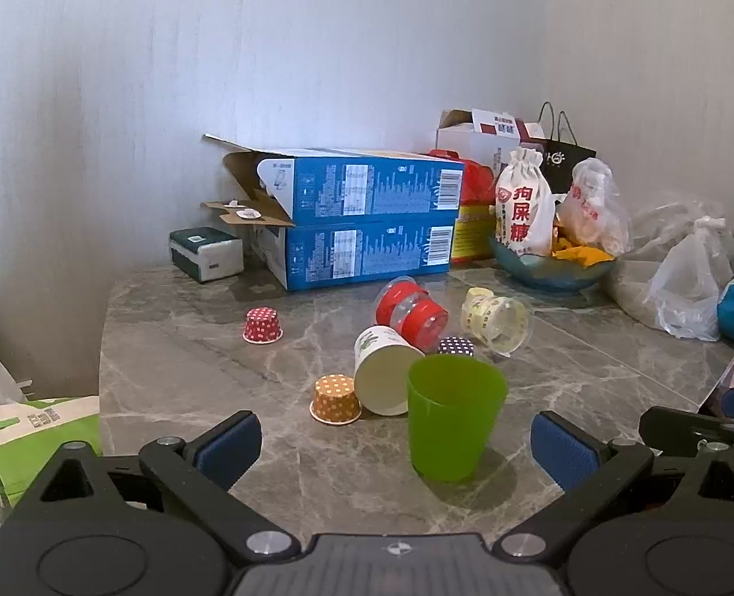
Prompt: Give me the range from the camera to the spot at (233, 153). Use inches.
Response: 30.4

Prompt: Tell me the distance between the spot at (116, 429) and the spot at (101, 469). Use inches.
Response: 13.1

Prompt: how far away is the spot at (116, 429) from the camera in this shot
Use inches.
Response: 13.5

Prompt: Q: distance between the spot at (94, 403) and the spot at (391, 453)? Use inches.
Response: 16.9

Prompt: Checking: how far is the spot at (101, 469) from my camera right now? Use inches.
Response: 2.9

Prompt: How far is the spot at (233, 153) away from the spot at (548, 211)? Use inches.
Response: 23.3

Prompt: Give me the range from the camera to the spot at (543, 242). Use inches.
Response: 27.2

